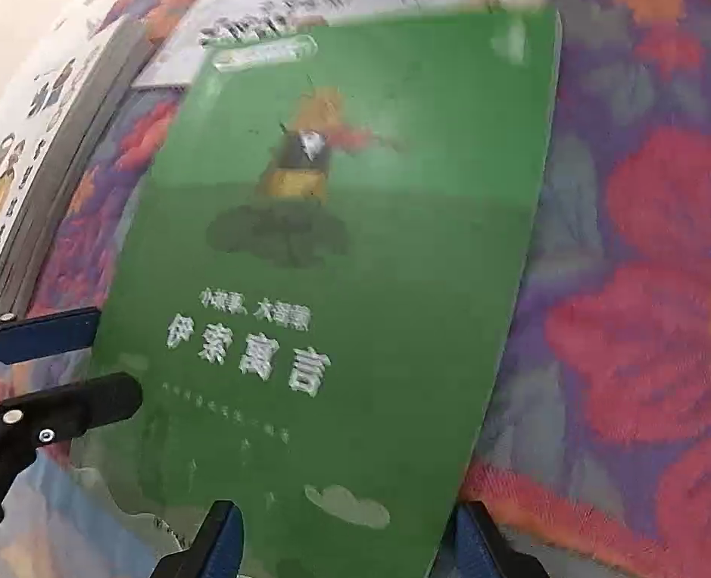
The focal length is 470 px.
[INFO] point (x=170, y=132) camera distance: 0.220 m
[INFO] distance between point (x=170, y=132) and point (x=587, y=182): 0.193 m
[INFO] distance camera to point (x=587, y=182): 0.131 m
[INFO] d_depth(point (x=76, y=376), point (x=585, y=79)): 0.056 m
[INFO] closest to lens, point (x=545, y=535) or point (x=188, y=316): point (x=545, y=535)
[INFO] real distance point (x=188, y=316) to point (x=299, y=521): 0.089 m
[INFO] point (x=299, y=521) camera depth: 0.130 m
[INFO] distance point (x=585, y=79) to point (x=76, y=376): 0.255 m
